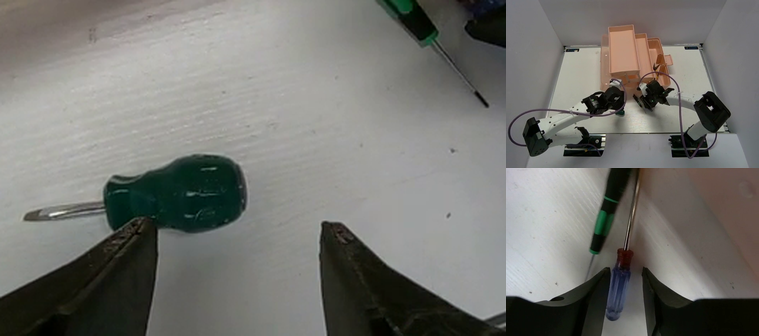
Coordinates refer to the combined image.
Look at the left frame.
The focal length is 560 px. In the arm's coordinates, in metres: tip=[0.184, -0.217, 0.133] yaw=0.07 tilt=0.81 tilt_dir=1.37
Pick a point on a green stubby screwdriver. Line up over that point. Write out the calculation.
Green stubby screwdriver: pixel (174, 197)
Spot straight below the gripper: (186, 186)
Offset right in the image ≈ -0.005 m
Offset up in the image ≈ -0.006 m
Image right, in the arm's axes = (cos(yaw), sin(yaw)) = (cos(0.07), sin(0.07)) = (0.998, 0.070)
Image up, in the arm's axes = (-sin(yaw), cos(yaw)) = (-0.070, 0.998)
Move = offset right × image right + offset up × image up = -0.005 × (0.998, 0.070) + (-0.006) × (-0.070, 0.998) = (-0.005, -0.006) m
Target = tip + move = (0.184, -0.217) + (-0.005, -0.006) = (0.179, -0.223) m
Length of the move = √((-0.005)² + (-0.006)²) = 0.008 m
Already lined up (within 0.02 m)? 0.008 < 0.02, so yes
